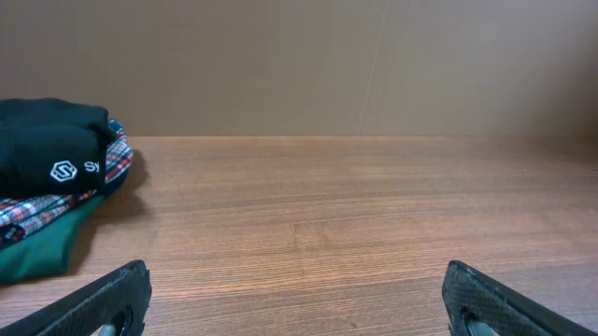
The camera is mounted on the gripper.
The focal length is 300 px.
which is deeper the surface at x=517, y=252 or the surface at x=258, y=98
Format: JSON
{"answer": "surface at x=258, y=98"}
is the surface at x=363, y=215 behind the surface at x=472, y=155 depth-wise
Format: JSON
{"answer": false}
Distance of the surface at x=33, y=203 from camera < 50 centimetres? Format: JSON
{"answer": true}
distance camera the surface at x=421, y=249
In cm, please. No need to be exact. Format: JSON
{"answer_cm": 36}
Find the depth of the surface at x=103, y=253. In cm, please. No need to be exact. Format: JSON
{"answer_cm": 32}
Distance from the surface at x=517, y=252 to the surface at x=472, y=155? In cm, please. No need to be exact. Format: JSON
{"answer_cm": 29}
